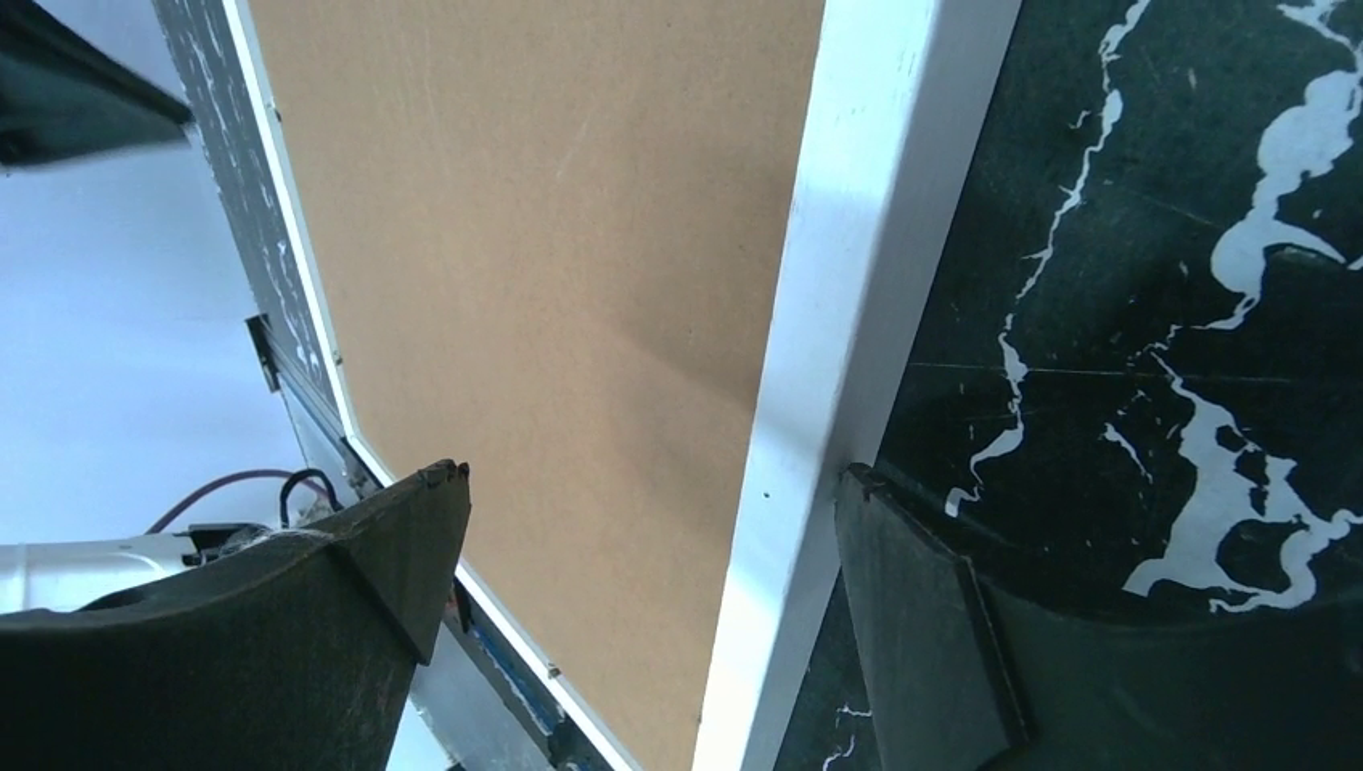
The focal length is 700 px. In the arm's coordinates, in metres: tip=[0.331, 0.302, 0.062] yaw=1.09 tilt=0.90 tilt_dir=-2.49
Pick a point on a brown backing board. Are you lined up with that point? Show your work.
Brown backing board: at (547, 145)
Spot straight below the gripper: (749, 420)
Offset right in the image ≈ -0.072 m
Offset up in the image ≈ 0.054 m
Image right, in the arm's axes = (cos(yaw), sin(yaw)) = (cos(1.09), sin(1.09)) = (0.462, 0.887)
Image up, in the arm's axes = (-sin(yaw), cos(yaw)) = (-0.887, 0.462)
Move = offset right × image right + offset up × image up = -0.072 × (0.462, 0.887) + 0.054 × (-0.887, 0.462) = (-0.081, -0.039) m
Goal = tip + move = (0.331, 0.302) + (-0.081, -0.039) = (0.250, 0.263) m
Distance to move = √((-0.081)² + (-0.039)²) = 0.090 m
Lined up (within 0.02 m)? 0.090 ≥ 0.02, so no
